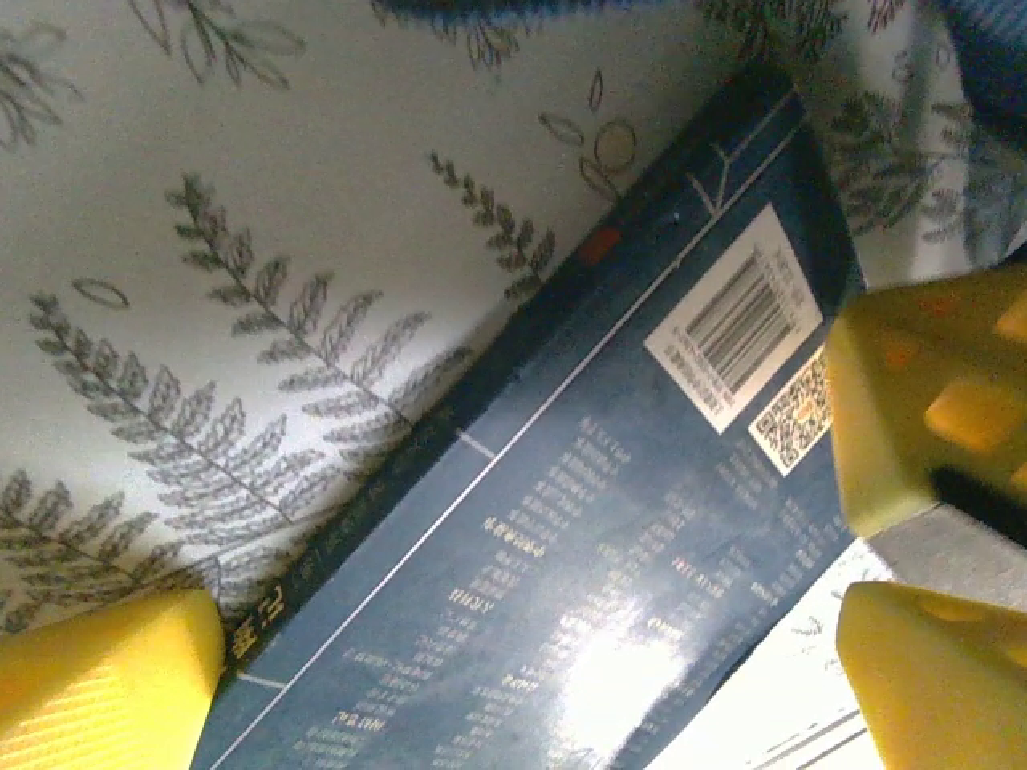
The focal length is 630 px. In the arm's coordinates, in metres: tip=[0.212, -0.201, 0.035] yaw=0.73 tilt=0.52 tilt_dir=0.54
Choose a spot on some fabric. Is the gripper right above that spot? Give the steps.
Fabric: at (280, 212)
Spot straight below the gripper: (487, 552)
Gap right in the image ≈ -0.020 m
Gap up in the image ≈ 0.058 m
Image right, in the arm's axes = (cos(yaw), sin(yaw)) = (cos(0.73), sin(0.73)) = (0.745, 0.667)
Image up, in the arm's axes = (-sin(yaw), cos(yaw)) = (-0.667, 0.745)
Move = gap right × image right + gap up × image up = -0.020 × (0.745, 0.667) + 0.058 × (-0.667, 0.745) = (-0.054, 0.030) m
Goal = tip + move = (0.212, -0.201) + (-0.054, 0.030) = (0.158, -0.171) m
Distance to move = √((-0.054)² + 0.030²) = 0.062 m
Lined up (within 0.02 m)? 0.062 ≥ 0.02, so no
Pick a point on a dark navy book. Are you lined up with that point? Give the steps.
Dark navy book: at (604, 517)
Spot straight below the gripper: (487, 552)
Gap right in the image ≈ 0.023 m
Gap up in the image ≈ -0.002 m
Image right, in the arm's axes = (cos(yaw), sin(yaw)) = (cos(0.73), sin(0.73)) = (0.745, 0.667)
Image up, in the arm's axes = (-sin(yaw), cos(yaw)) = (-0.667, 0.745)
Move = gap right × image right + gap up × image up = 0.023 × (0.745, 0.667) + (-0.002) × (-0.667, 0.745) = (0.018, 0.014) m
Goal = tip + move = (0.212, -0.201) + (0.018, 0.014) = (0.230, -0.187) m
Distance to move = √(0.018² + 0.014²) = 0.023 m
Lined up (within 0.02 m)? 0.023 ≥ 0.02, so no
